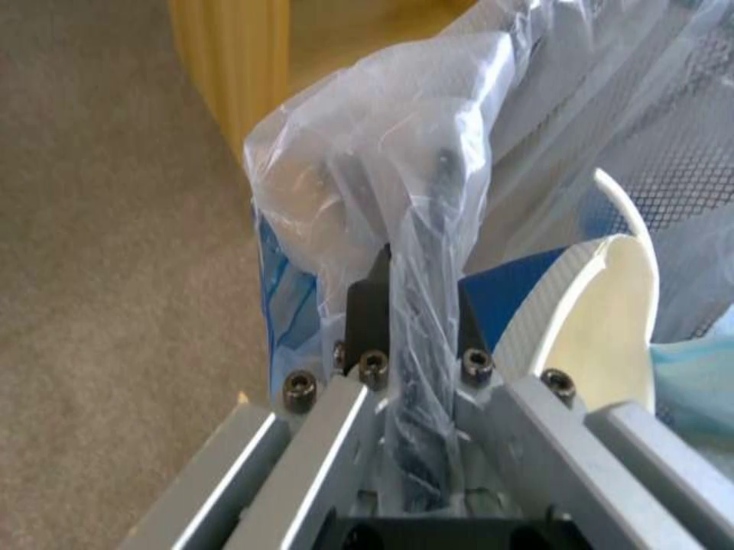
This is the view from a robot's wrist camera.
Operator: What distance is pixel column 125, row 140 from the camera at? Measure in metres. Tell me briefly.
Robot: The estimated depth of pixel column 125, row 140 from the camera is 0.62 m.
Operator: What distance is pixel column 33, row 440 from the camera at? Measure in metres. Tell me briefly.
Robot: The estimated depth of pixel column 33, row 440 from the camera is 0.42 m.
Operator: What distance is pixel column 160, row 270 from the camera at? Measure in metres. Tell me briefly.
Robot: The estimated depth of pixel column 160, row 270 from the camera is 0.54 m.
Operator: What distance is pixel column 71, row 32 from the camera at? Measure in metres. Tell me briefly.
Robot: The estimated depth of pixel column 71, row 32 from the camera is 0.70 m.
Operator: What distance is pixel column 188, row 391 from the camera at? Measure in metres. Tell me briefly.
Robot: The estimated depth of pixel column 188, row 391 from the camera is 0.48 m.
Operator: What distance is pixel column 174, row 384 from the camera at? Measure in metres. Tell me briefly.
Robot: The estimated depth of pixel column 174, row 384 from the camera is 0.48 m.
